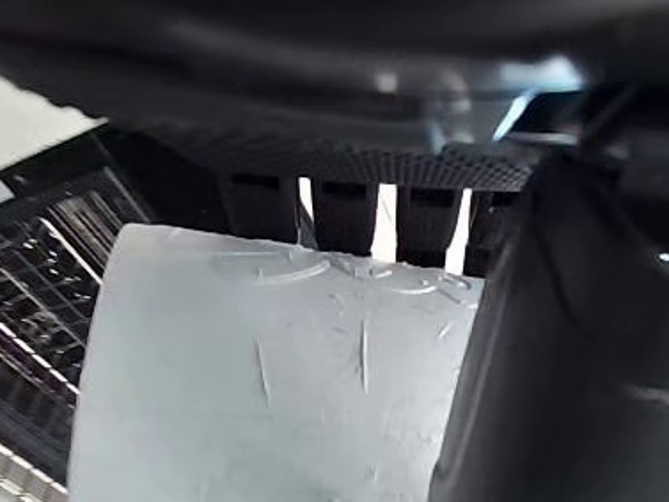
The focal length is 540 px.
viewer distance to the spot at x=293, y=428: 101 mm.
camera-nearest of the spot at x=488, y=66 and the spot at x=455, y=412: The spot at x=488, y=66.
measured depth of the spot at x=412, y=364: 104 mm.
